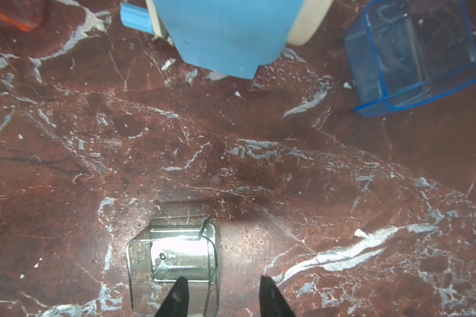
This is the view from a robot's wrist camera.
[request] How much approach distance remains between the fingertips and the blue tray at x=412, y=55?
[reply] approximately 9 centimeters
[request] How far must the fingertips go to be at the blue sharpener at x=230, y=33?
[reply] approximately 10 centimeters
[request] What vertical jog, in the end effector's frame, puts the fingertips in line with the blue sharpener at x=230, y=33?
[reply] up: 10 centimeters
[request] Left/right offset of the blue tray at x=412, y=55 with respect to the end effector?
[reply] right: 13 centimeters
